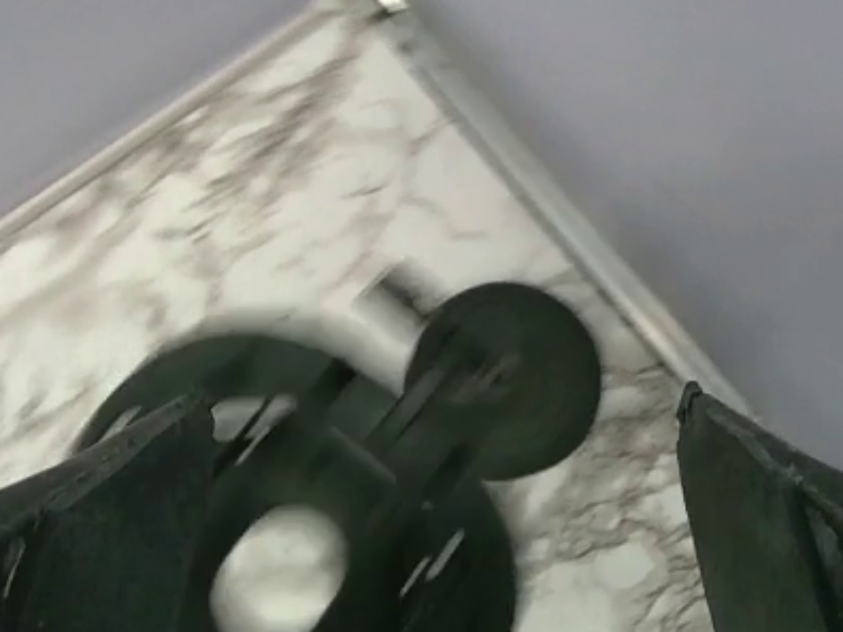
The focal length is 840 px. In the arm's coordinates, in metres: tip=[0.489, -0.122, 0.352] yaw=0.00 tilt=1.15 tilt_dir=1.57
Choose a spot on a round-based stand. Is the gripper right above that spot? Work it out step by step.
Round-based stand: pixel (522, 392)
Spot straight below the gripper: (472, 498)
Offset right in the image ~ 0.028 m
Offset up in the image ~ 0.057 m
Image right, in the arm's axes = (cos(yaw), sin(yaw)) = (cos(0.00), sin(0.00)) = (1.000, 0.000)
Image up, in the arm's axes = (-sin(yaw), cos(yaw)) = (0.000, 1.000)
Move = offset right * image right + offset up * image up = 0.028 * (1.000, 0.000) + 0.057 * (0.000, 1.000) = (0.028, 0.057) m
New position = tip + move = (0.489, -0.122) + (0.028, 0.057) = (0.517, -0.065) m
Distance to move = sqrt(0.028**2 + 0.057**2) = 0.064 m
Lined up (within 0.02 m)? 0.064 >= 0.02, so no
